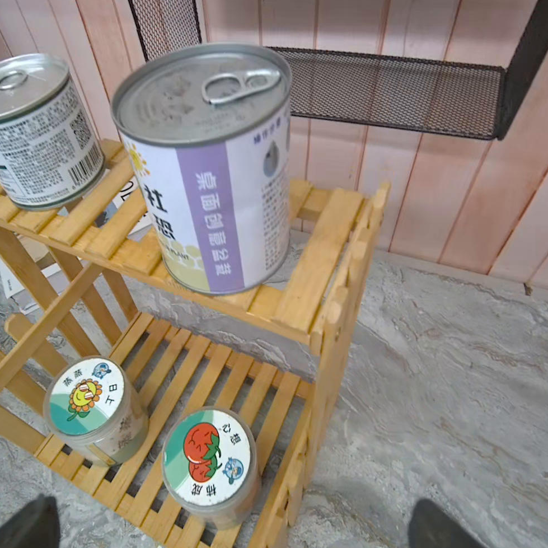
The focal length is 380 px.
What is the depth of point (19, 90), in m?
0.229
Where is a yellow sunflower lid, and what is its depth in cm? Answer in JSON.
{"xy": [88, 387], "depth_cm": 37.8}
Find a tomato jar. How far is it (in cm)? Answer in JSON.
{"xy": [211, 471], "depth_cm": 32.0}
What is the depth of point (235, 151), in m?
0.144
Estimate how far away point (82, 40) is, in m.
0.571
